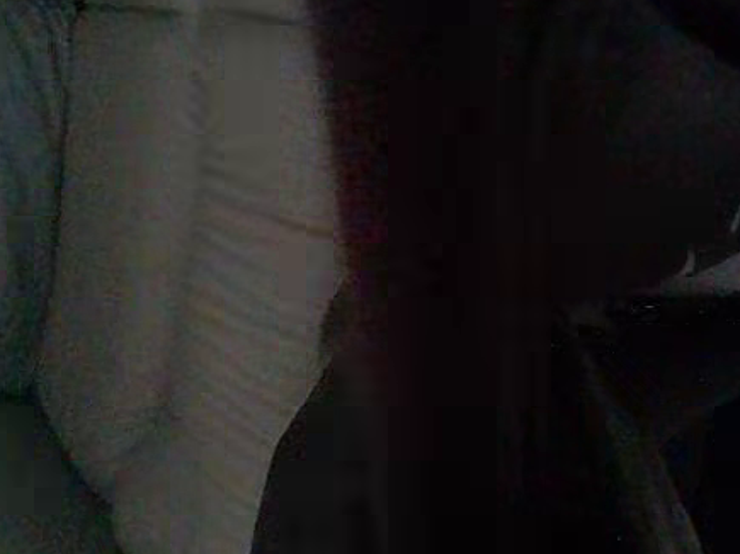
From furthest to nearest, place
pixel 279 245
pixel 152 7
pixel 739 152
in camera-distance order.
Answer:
pixel 152 7 > pixel 279 245 > pixel 739 152

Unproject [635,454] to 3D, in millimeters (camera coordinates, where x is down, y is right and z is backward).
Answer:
(17, 25, -63)

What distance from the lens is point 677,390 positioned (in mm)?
95

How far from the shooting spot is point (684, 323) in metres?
0.101

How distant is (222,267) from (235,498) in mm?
197

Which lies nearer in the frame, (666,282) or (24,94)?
(666,282)

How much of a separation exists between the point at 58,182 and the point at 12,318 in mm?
173

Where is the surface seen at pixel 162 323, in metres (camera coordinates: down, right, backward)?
(0.045, -0.201, -0.671)

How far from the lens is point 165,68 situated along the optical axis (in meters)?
0.641

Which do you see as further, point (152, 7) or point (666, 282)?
point (152, 7)

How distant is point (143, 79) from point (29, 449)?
0.460 metres

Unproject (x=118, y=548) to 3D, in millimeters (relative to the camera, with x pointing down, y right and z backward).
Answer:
(273, -253, -698)

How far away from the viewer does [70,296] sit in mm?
794

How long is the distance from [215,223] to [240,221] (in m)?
0.037

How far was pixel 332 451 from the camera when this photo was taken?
6.6 cm

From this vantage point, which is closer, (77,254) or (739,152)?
(739,152)

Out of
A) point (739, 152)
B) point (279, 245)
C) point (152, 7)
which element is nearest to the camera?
point (739, 152)

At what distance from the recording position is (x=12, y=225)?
785mm

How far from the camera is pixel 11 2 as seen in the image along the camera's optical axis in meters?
0.774

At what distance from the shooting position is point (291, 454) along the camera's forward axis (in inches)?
2.74

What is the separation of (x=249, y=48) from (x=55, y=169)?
369mm

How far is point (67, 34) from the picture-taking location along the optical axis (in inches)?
30.94

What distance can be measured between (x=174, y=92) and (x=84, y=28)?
227mm
